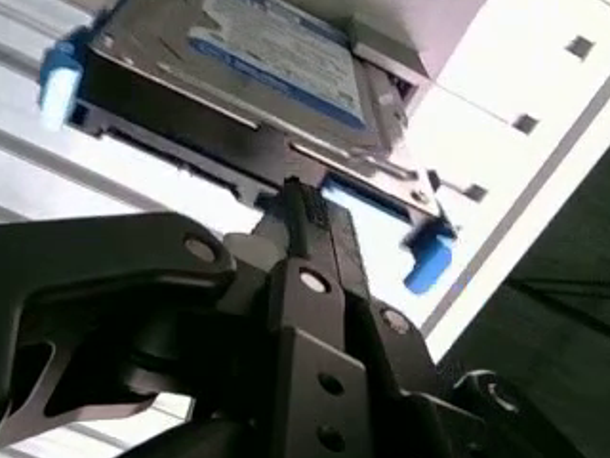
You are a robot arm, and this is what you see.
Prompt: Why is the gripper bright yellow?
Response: The gripper isn't yellow; it's black.

Prompt: What distance is the disk near column 241, row 63 from the camera at? I need it in centimeters. Digits only.
Response: 22.3

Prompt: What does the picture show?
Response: A black robotic gripper reaches toward what looks like a hard drive in a dark bracket with blue tabs, above a white surface with square holes.

